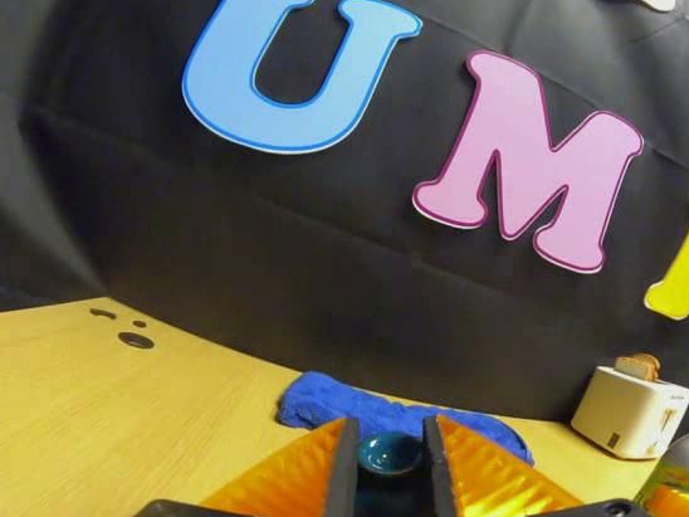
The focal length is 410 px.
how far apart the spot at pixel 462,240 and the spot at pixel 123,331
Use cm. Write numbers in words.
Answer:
fifty-four centimetres
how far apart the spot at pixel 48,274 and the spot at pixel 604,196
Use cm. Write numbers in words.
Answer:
ninety-six centimetres
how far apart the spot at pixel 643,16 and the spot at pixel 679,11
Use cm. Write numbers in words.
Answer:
fifteen centimetres
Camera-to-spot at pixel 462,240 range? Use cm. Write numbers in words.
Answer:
fifty-seven centimetres
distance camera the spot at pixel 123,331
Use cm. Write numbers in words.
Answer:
fifty-four centimetres
